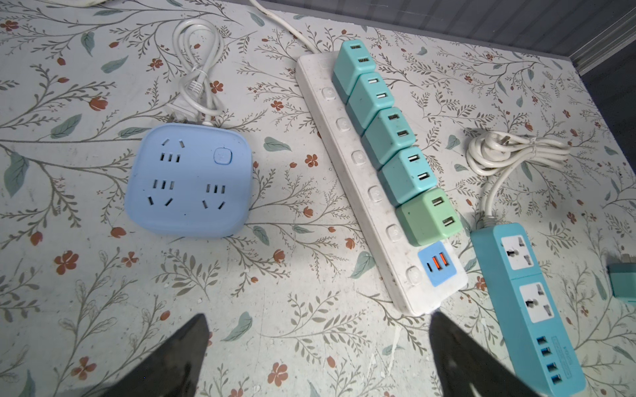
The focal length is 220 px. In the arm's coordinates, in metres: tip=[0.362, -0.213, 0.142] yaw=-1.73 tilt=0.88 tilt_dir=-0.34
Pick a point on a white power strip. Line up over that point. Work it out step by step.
White power strip: at (416, 296)
Going straight down, the gripper lands at: (286, 310)
Offset right in the image: about 0.119 m
Offset up in the image: about 0.011 m
Image right, in the arm's axes = (cos(yaw), sin(yaw)) = (cos(-1.73), sin(-1.73)) = (-0.159, -0.987)
Image up, in the arm's axes = (-sin(yaw), cos(yaw)) = (0.987, -0.159)
Move = offset right * image right + offset up * image up = 0.119 * (-0.159, -0.987) + 0.011 * (0.987, -0.159) = (-0.008, -0.119) m
New position = tip + move = (0.362, -0.213) + (-0.008, -0.119) = (0.354, -0.332) m
Length of the move = sqrt((-0.008)^2 + (-0.119)^2) = 0.119 m
Lined up already (within 0.02 m)? 0.119 >= 0.02, so no
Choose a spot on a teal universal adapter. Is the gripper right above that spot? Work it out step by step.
Teal universal adapter: at (544, 360)
Going straight down, the gripper lands at: (286, 310)
Offset right in the image: about 0.252 m
Offset up in the image: about -0.045 m
Image right, in the arm's axes = (cos(yaw), sin(yaw)) = (cos(-1.73), sin(-1.73)) = (-0.159, -0.987)
Image up, in the arm's axes = (-sin(yaw), cos(yaw)) = (0.987, -0.159)
Move = offset right * image right + offset up * image up = 0.252 * (-0.159, -0.987) + (-0.045) * (0.987, -0.159) = (-0.084, -0.242) m
New position = tip + move = (0.362, -0.213) + (-0.084, -0.242) = (0.278, -0.455) m
Length of the move = sqrt((-0.084)^2 + (-0.242)^2) = 0.256 m
Lined up (within 0.02 m)? 0.256 >= 0.02, so no
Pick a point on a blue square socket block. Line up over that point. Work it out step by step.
Blue square socket block: at (407, 177)
Going straight down, the gripper lands at: (286, 310)
Offset right in the image: about 0.098 m
Offset up in the image: about 0.105 m
Image right, in the arm's axes = (cos(yaw), sin(yaw)) = (cos(-1.73), sin(-1.73)) = (-0.159, -0.987)
Image up, in the arm's axes = (-sin(yaw), cos(yaw)) = (0.987, -0.159)
Move = offset right * image right + offset up * image up = 0.098 * (-0.159, -0.987) + 0.105 * (0.987, -0.159) = (0.088, -0.113) m
New position = tip + move = (0.362, -0.213) + (0.088, -0.113) = (0.450, -0.326) m
Length of the move = sqrt(0.088^2 + (-0.113)^2) = 0.143 m
Lined up already (within 0.02 m)? 0.143 >= 0.02, so no
